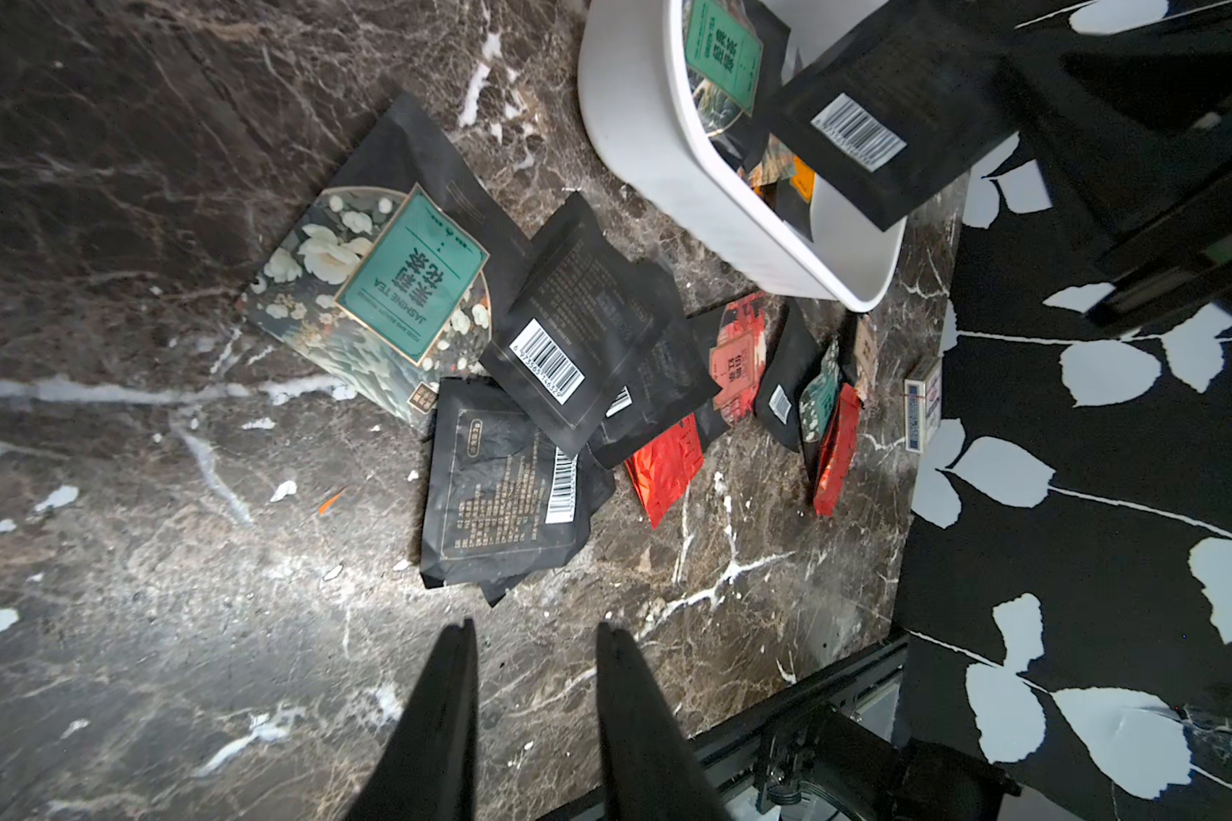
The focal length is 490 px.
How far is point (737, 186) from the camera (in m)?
0.192
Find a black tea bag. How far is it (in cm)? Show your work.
Position in the image: (883, 103)
Endpoints: (845, 34), (959, 175)
Apparent span = √((959 - 845)² + (175 - 34)²) = 181 px
Physical span ≈ 7.1 cm
Depth = focal length · physical span / apparent span = 490 · 7.1 / 181 = 19.2 cm
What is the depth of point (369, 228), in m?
0.165
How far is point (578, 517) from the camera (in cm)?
23.3
